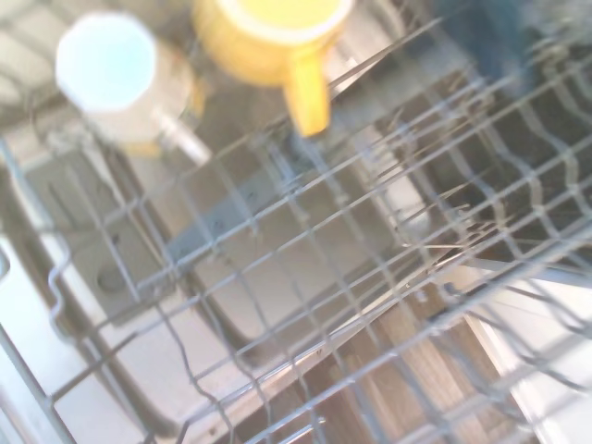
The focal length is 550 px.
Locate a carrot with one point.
not visible
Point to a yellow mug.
column 273, row 38
